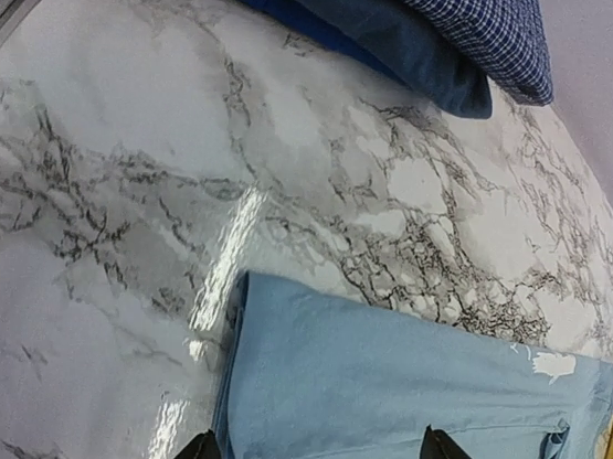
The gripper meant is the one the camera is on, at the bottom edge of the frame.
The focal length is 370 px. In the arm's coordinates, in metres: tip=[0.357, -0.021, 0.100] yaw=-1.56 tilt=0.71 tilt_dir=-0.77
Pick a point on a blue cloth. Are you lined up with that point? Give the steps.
Blue cloth: at (493, 24)
Where the gripper would land, going straight down: (224, 377)
Offset right in the picture ≈ 0.114 m
Offset up in the picture ≈ 0.182 m
Picture right, in the arm's axes = (cos(yaw), sin(yaw)) = (cos(-1.56), sin(-1.56)) = (0.011, -1.000)
Picture up, in the arm's axes = (-sin(yaw), cos(yaw)) = (1.000, 0.011)
Move = offset right · picture right + offset up · picture up = 0.114 · (0.011, -1.000) + 0.182 · (1.000, 0.011) = (0.183, -0.112) m
Goal = tip + move = (0.357, -0.021) + (0.183, -0.112) = (0.540, -0.133) m
Length of the move = √(0.183² + (-0.112)²) = 0.215 m
Lined up (within 0.02 m)? 0.215 ≥ 0.02, so no
